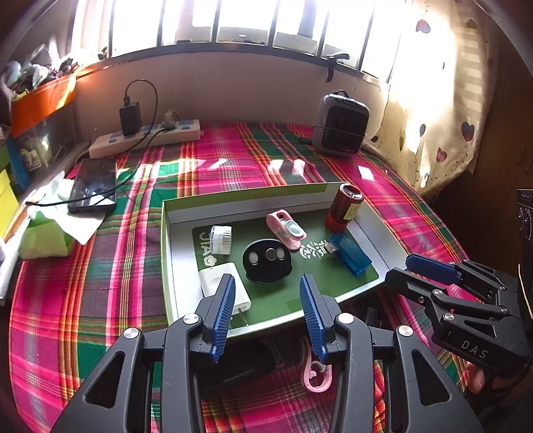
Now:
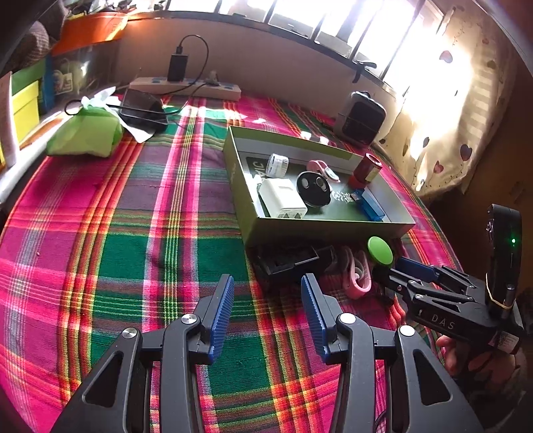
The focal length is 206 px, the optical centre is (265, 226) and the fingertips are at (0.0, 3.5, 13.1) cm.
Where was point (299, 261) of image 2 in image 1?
[229, 378]
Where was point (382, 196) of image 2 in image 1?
[371, 229]
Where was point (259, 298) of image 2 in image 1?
[203, 402]
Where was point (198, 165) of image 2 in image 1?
[142, 253]
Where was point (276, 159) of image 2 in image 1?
[216, 235]
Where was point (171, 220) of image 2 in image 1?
[120, 328]
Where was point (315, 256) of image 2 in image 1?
[251, 369]
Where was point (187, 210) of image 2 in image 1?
[132, 316]
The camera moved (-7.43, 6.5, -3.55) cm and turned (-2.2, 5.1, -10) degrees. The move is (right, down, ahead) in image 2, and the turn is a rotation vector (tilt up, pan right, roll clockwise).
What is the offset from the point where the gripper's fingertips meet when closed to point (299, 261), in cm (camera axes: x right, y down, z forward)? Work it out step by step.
Same point in image 1: (229, 378)
Lens distortion: too large to triangulate
Depth ≈ 14.5 cm
Right of the camera = (x - centre x) * depth / focal length = (299 - 265) * 14.5 / 206 = 2.4 cm
Down from the camera = (y - centre y) * depth / focal length = (261 - 226) * 14.5 / 206 = 2.5 cm
Offset = (right, down, depth) - fingertips = (2.4, 2.5, 14.5) - (0.0, 3.5, 13.1) = (2.4, -1.0, 1.4) cm
Is that point where the fingertips would close? no
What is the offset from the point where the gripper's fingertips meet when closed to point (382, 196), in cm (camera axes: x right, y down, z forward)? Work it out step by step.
Same point in image 1: (371, 229)
Lens distortion: too large to triangulate
Depth ≈ 28.9 cm
Right of the camera ≈ 18.8 cm
Down from the camera ≈ -4.8 cm
Offset = (right, down, depth) - fingertips = (18.8, -4.8, 28.9) - (0.0, 3.5, 13.1) = (18.8, -8.3, 15.8) cm
Is that point where the fingertips would close? no
